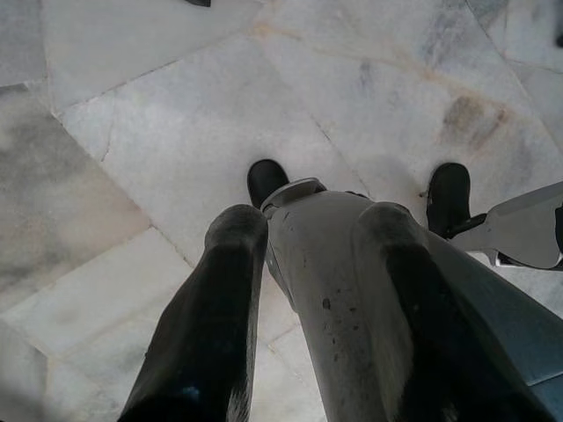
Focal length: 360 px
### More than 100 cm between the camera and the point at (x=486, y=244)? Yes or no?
No

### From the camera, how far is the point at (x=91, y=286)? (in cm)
59.5

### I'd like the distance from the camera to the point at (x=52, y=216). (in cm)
57.1

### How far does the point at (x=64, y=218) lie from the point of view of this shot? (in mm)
573

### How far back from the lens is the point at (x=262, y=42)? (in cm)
54.7

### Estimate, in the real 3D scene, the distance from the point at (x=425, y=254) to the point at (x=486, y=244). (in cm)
44.4

